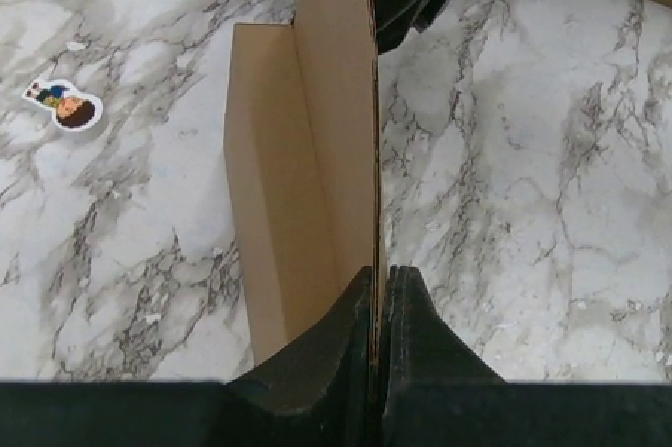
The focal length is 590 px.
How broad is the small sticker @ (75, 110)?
28 mm

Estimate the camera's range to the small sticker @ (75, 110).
375 mm

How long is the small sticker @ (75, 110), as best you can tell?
49 mm

